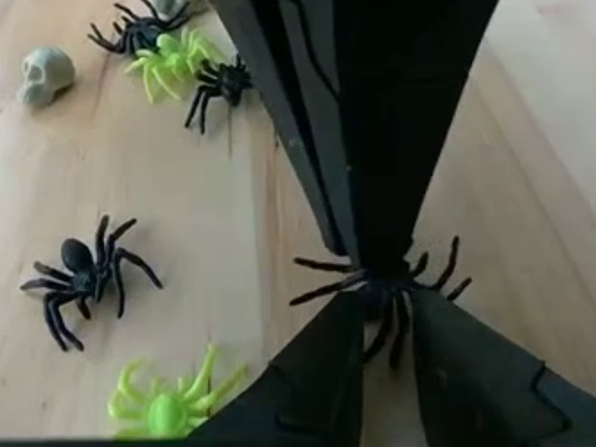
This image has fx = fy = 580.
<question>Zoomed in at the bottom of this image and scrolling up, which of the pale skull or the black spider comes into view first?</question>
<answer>the black spider</answer>
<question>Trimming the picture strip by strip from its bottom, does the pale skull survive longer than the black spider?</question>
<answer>yes</answer>
